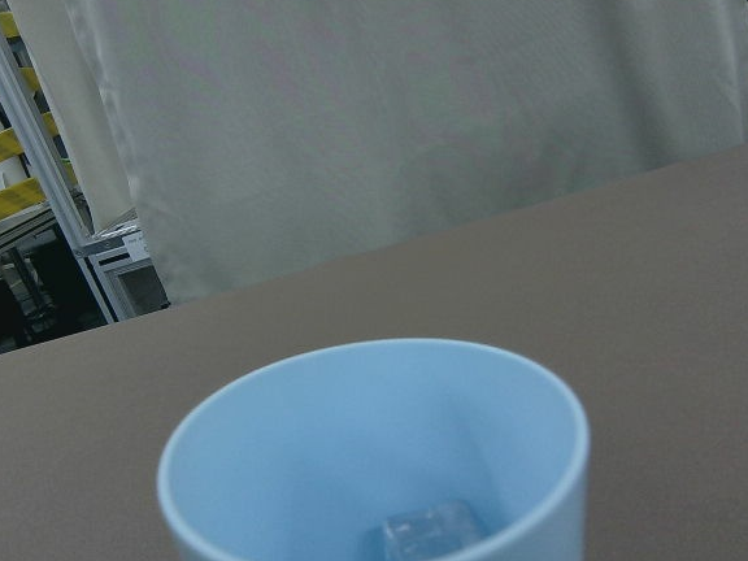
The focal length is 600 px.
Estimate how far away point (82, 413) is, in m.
0.363
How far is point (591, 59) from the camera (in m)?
0.942
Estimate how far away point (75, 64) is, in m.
1.151
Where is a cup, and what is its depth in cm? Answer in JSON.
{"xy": [288, 475], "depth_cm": 17.3}
